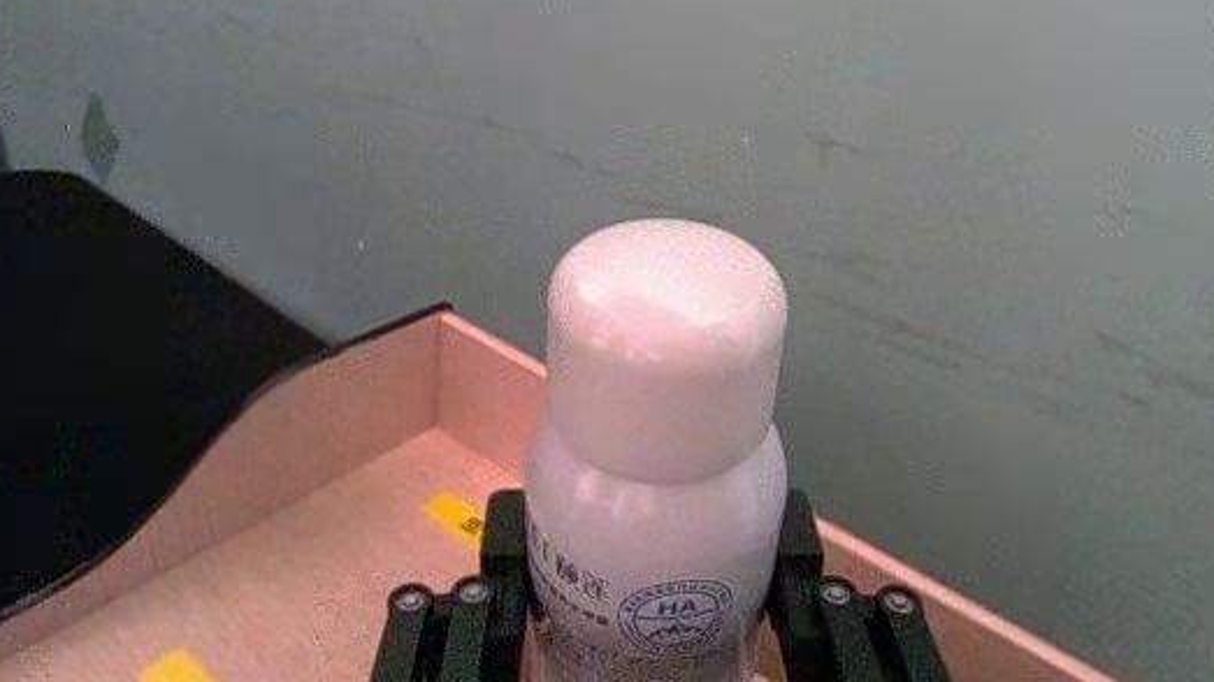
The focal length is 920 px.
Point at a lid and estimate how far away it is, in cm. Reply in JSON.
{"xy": [665, 307], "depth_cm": 11.9}
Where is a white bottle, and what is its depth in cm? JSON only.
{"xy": [653, 462], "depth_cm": 12.5}
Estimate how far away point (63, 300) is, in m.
0.601
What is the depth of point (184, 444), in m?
0.485
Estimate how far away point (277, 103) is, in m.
0.557
